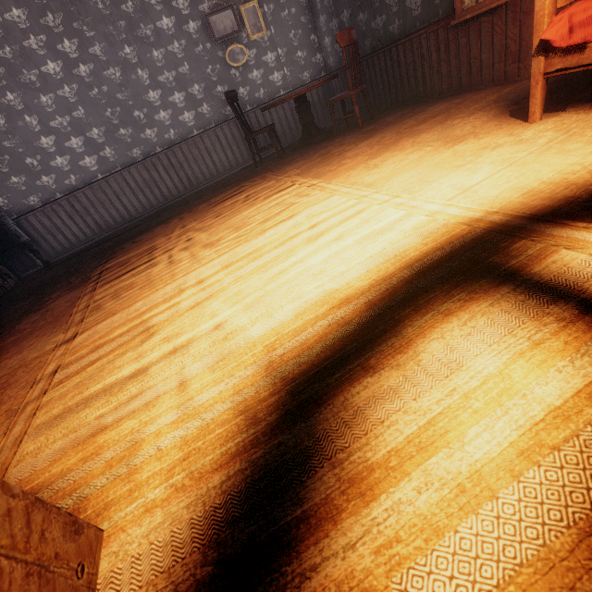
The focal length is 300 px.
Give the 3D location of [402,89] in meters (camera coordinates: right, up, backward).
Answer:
(1.74, 3.37, -4.83)

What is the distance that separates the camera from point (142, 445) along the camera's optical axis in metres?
1.05

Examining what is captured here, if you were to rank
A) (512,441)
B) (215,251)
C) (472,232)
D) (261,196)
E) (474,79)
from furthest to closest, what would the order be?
(474,79) → (261,196) → (215,251) → (472,232) → (512,441)

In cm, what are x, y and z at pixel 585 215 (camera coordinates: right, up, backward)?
(119, 33, -122)

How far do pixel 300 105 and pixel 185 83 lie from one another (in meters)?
2.31

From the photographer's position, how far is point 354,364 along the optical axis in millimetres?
996

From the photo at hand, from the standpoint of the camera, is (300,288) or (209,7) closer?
(300,288)

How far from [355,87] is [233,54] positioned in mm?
2810

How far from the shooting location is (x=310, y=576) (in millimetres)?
614

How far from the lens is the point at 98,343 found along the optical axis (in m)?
1.86

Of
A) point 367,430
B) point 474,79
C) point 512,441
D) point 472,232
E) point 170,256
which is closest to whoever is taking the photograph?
point 512,441

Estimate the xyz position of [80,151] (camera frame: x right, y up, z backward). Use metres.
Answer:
(-3.88, 2.61, -5.34)

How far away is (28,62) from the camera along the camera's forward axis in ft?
15.3

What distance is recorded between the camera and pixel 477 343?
0.89 meters

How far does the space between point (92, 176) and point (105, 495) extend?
631 cm

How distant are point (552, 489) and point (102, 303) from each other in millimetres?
2845

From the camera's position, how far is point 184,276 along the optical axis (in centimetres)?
223

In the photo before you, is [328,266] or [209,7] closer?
[328,266]

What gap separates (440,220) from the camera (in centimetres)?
152

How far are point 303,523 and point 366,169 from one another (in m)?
2.84

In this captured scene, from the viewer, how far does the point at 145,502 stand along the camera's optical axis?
2.87 ft

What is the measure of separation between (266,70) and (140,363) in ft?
21.7

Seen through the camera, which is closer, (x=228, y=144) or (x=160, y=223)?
(x=160, y=223)
